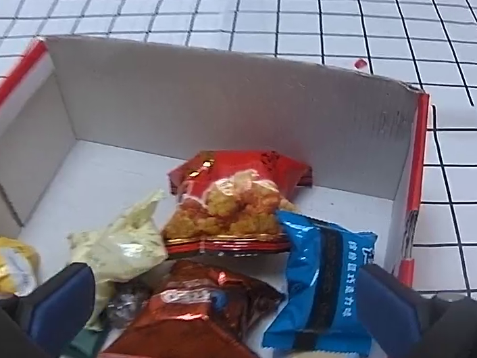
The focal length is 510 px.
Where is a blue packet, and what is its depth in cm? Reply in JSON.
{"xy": [321, 281], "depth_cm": 26.9}
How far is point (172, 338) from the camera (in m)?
0.248
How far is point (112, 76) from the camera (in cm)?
37.1
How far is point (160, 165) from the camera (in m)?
0.412
